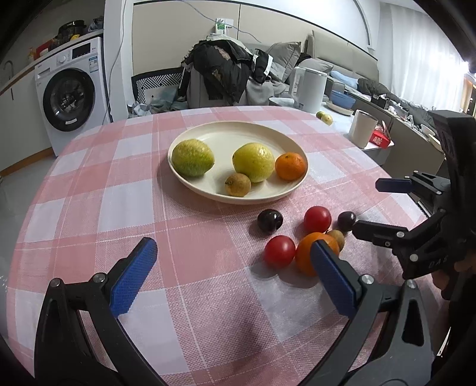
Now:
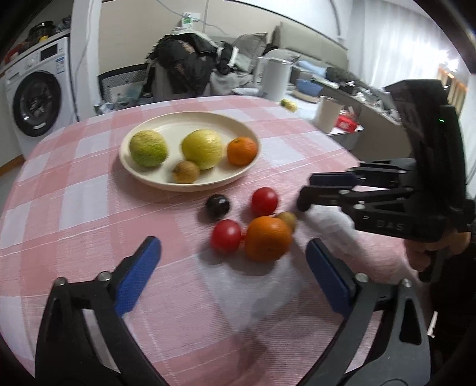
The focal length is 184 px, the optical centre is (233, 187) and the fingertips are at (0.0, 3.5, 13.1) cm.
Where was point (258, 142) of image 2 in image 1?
[306, 158]
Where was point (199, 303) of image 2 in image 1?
[248, 314]
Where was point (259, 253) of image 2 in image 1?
[309, 267]
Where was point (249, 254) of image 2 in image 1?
[300, 268]
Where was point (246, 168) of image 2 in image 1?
[297, 185]
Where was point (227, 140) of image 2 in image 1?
[276, 154]
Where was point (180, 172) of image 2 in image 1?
[233, 184]
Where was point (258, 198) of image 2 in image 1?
[311, 216]
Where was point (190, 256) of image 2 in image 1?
[242, 269]
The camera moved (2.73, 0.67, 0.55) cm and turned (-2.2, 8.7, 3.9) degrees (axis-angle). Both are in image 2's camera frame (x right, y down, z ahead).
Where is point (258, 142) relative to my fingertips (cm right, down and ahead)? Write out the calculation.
Match in image 1: (306, 158)
Lens distortion: too large to triangulate
Estimated depth ~ 25.8 cm
Right of the camera ~ 3.6 cm
Down from the camera ~ -6.5 cm
From the fingertips = (right, down, depth) - fingertips = (3.6, -6.5, 25.8) - (0.0, 3.5, 13.1) = (3.6, -10.0, 12.7) cm
Is that point where the fingertips would close? no
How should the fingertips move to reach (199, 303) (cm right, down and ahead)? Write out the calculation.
Match in image 1: (248, 314)
Lens distortion: too large to triangulate
Estimated depth ~ 12.5 cm
Right of the camera ~ -2.7 cm
Down from the camera ~ 9.4 cm
From the fingertips = (right, down, depth) - fingertips = (-2.7, 9.4, 12.5) - (0.0, 3.5, 13.1) = (-2.7, 5.9, -0.6) cm
Is that point where the fingertips would close? no
